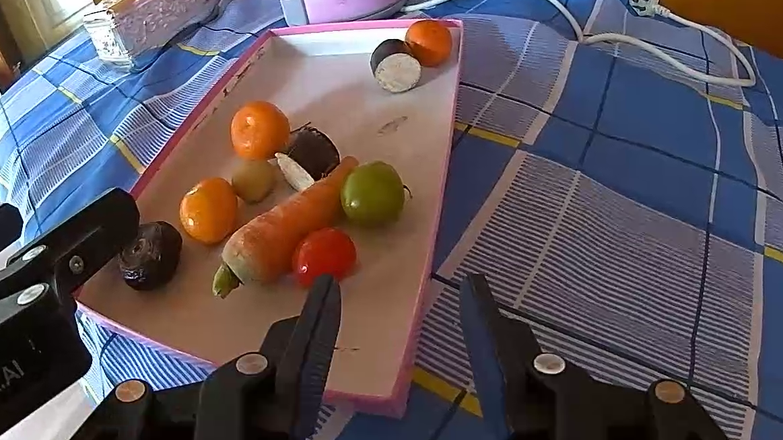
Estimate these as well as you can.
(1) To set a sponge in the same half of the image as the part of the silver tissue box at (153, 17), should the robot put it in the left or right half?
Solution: left
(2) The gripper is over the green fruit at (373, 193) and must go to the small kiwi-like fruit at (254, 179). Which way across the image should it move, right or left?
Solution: left
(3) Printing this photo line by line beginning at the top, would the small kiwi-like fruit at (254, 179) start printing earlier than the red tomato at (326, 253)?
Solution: yes
